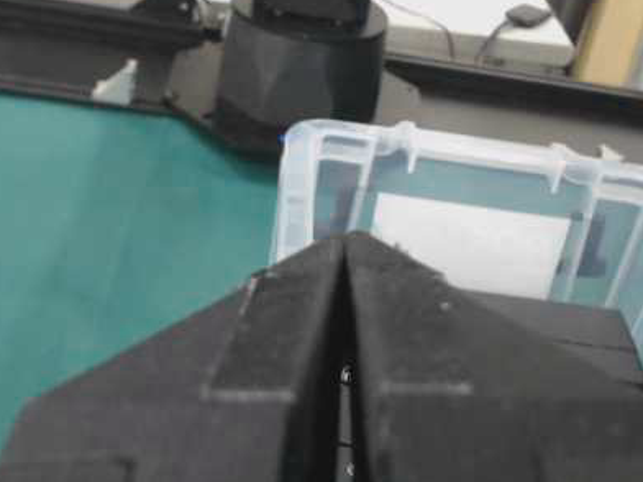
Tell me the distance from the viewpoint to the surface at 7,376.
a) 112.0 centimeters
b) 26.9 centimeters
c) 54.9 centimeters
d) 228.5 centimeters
c
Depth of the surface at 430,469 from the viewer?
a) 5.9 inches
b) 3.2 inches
b
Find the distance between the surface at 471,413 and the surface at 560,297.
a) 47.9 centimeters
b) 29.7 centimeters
a
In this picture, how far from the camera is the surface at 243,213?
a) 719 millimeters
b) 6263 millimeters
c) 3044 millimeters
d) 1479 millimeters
a
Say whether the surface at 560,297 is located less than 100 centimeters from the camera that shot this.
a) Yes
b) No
a
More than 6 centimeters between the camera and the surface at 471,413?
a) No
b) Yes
b
